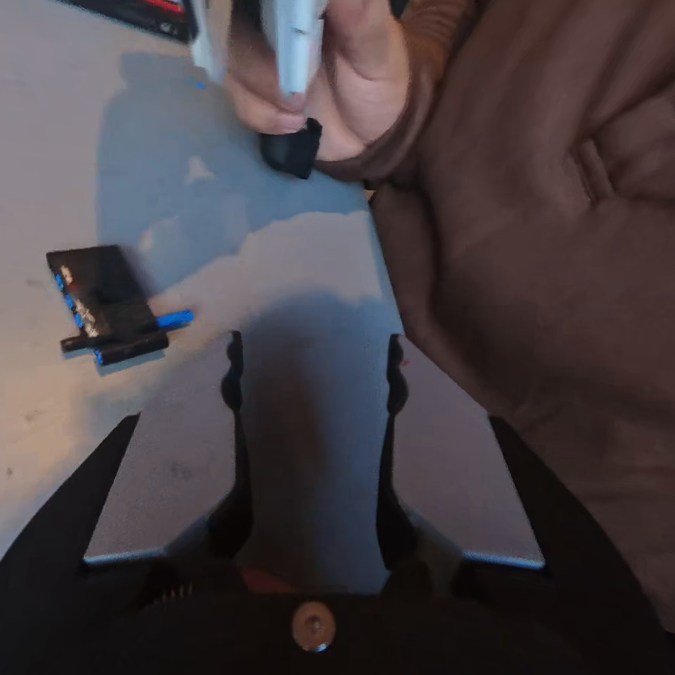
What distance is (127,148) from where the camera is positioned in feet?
0.580

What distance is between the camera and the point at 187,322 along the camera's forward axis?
0.155 metres

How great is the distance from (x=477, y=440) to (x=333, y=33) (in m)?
0.185

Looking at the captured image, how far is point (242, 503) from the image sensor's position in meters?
0.070

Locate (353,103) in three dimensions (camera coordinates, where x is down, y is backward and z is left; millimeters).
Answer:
(-122, -207, -8)

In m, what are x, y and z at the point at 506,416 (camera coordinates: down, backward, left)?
(0.048, -0.218, -0.098)

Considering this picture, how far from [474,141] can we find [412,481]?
21.9 centimetres

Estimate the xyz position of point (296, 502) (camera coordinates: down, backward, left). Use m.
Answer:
(0.070, -0.148, 0.018)

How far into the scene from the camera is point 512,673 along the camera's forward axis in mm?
43

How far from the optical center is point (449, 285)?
0.781ft

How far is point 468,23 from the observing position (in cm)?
28.1

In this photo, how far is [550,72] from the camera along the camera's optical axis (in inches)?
7.99

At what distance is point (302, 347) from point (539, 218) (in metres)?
0.142

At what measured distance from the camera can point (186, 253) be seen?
17.0 centimetres

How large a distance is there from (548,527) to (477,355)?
170 millimetres

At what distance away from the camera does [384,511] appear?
71mm
